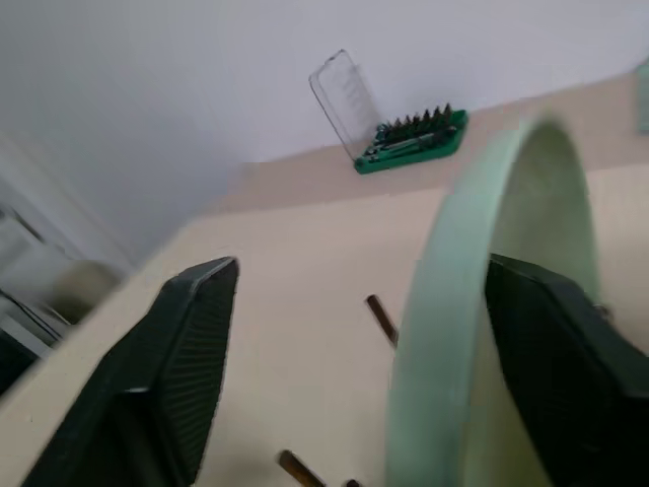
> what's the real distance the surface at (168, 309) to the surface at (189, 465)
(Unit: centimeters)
2.6 cm
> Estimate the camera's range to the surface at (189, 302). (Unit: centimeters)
7.0 cm
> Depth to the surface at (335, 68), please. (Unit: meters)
0.628 m
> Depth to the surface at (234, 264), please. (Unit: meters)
0.100 m
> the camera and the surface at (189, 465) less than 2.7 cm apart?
nope
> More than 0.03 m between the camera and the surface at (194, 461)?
yep
